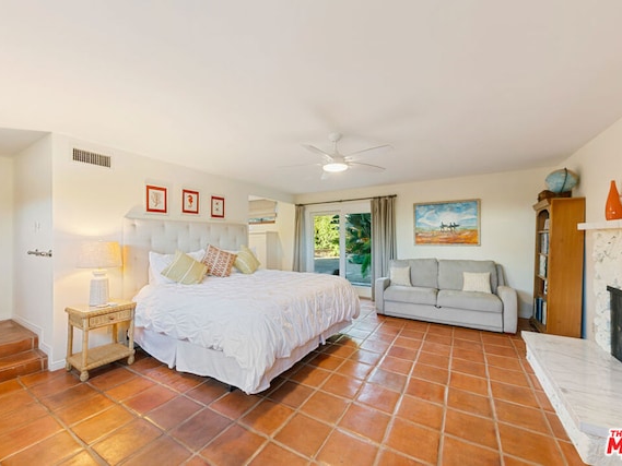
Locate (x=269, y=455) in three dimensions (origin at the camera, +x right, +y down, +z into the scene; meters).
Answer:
(-0.26, 1.39, 1.64)

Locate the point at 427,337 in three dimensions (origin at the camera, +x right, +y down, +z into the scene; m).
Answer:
(1.57, 1.41, 3.56)

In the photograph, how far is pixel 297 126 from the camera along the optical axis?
2.53 meters

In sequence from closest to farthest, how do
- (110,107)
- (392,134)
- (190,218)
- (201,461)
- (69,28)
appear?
(69,28)
(201,461)
(110,107)
(392,134)
(190,218)

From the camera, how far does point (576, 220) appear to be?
3168mm

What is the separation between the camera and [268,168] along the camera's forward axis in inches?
162

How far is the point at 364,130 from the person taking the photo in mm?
2639

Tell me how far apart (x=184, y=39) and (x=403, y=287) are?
14.1 feet

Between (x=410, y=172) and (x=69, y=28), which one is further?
(x=410, y=172)

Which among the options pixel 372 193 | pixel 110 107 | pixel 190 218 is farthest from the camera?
pixel 372 193

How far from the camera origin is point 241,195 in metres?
4.92

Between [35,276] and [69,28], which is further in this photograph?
[35,276]

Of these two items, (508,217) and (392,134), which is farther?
(508,217)

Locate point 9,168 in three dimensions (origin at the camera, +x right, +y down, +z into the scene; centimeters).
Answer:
(-395, -85, 342)

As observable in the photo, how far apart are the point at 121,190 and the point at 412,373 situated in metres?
3.88

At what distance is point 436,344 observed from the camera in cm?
333

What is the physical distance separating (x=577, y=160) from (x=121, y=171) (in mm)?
5653

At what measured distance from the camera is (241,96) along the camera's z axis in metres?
2.00

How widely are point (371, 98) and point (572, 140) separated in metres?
2.58

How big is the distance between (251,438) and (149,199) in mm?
3070

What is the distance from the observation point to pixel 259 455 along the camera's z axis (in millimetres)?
1635

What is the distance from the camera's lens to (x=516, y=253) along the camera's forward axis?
437 cm

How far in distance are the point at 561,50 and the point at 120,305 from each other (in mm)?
4025
